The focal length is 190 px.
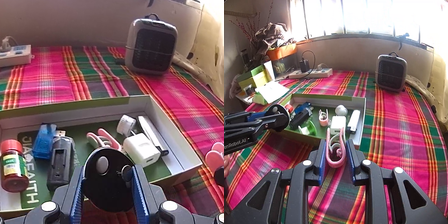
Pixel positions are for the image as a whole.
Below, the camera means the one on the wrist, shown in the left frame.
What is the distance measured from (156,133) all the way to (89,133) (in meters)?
0.108

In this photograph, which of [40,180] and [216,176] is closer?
[216,176]

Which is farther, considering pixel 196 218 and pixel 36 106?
pixel 36 106

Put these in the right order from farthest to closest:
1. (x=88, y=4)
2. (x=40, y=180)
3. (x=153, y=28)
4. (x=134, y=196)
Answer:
(x=88, y=4)
(x=153, y=28)
(x=40, y=180)
(x=134, y=196)

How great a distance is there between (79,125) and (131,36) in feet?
0.834

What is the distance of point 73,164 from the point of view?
217 millimetres

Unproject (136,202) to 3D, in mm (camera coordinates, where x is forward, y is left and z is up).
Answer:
(91, -14, -48)

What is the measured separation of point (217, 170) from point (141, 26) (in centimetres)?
34.8

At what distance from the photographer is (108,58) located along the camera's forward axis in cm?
50.4

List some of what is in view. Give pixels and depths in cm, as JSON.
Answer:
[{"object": "green-rimmed box", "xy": [74, 105], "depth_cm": 26.4}, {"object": "black round disc", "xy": [107, 189], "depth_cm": 10.7}, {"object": "black charger", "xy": [61, 163], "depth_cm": 19.3}, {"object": "pink clip", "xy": [104, 139], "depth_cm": 24.2}, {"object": "white adapter", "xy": [140, 151], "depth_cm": 22.7}, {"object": "small grey heater", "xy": [151, 46], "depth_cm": 41.0}]

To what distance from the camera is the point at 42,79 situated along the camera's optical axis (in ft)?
1.200

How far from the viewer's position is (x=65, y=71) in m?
0.409

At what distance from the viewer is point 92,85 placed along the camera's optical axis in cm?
37.2

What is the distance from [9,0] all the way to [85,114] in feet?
1.562

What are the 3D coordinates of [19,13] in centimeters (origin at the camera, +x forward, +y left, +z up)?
(47.7, 28.5, 31.2)

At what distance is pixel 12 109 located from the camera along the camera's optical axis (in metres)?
0.230

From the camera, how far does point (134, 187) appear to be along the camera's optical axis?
0.339 feet

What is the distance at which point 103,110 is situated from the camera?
289mm
